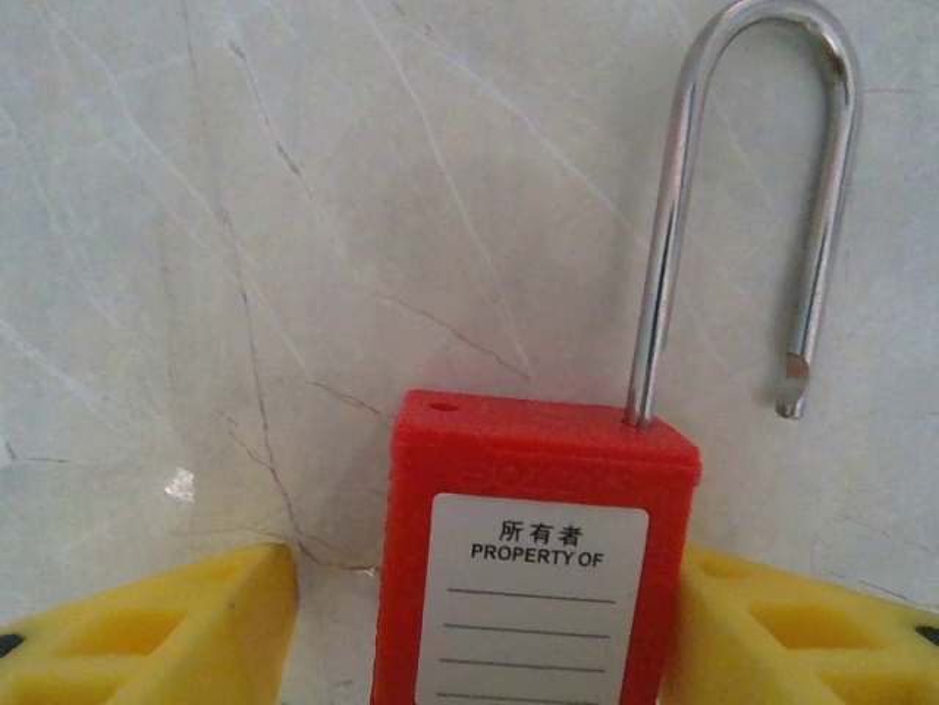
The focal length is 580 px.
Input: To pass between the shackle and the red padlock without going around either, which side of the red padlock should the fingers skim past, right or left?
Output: right
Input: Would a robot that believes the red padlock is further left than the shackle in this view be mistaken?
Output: no
